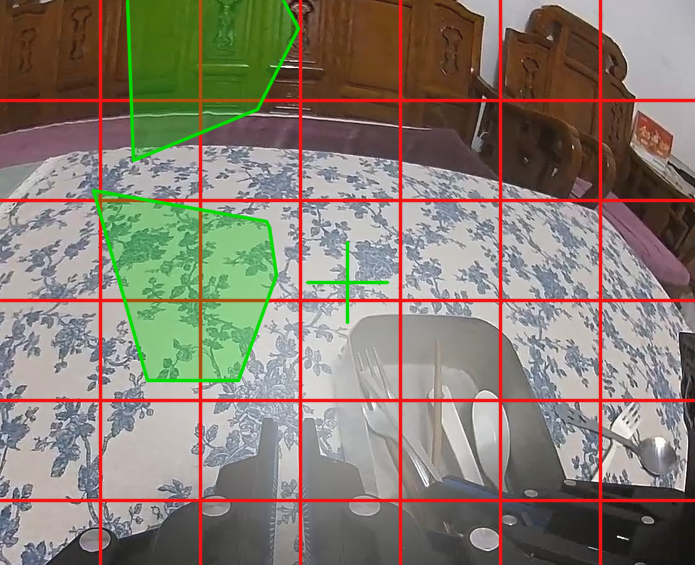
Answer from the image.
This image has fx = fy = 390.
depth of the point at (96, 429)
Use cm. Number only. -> 19.7
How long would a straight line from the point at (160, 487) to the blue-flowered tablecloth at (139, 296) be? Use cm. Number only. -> 16.6
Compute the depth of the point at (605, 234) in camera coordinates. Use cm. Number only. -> 64.1
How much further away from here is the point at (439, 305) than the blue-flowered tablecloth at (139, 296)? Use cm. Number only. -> 6.8
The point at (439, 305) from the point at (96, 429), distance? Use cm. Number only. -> 30.3
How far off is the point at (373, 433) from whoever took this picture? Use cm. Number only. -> 24.0
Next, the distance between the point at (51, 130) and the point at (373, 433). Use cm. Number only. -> 125.4
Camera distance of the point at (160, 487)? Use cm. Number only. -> 18.3
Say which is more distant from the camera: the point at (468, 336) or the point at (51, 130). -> point at (51, 130)
